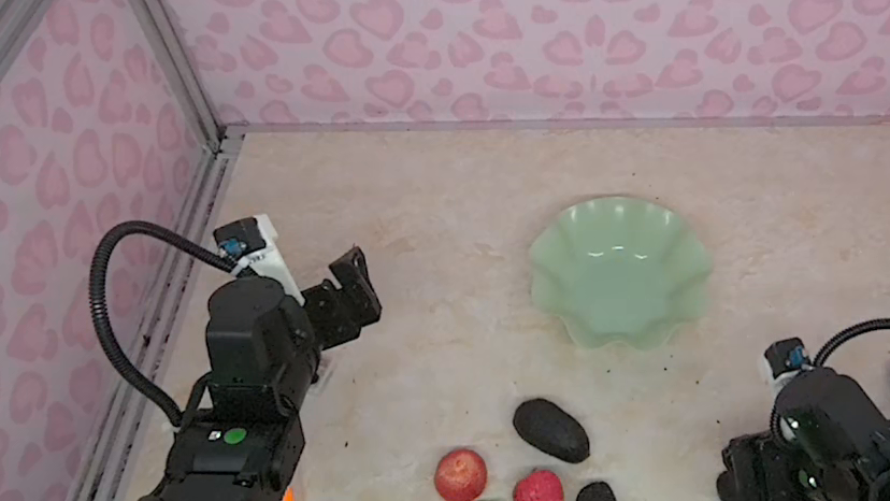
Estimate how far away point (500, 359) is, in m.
0.989
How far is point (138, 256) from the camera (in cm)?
108.7
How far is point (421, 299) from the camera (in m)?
1.043
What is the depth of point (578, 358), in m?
0.982
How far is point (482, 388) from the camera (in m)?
0.963
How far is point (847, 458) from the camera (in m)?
0.629
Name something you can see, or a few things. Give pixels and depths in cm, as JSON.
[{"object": "pink fake strawberry", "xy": [539, 496], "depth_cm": 83.0}, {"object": "red fake apple", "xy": [460, 475], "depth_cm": 84.6}, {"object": "green wavy fruit bowl", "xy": [614, 269], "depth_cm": 105.5}]
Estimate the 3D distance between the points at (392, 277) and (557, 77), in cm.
38.7
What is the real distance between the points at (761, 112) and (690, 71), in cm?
14.5
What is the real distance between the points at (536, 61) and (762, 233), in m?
0.406
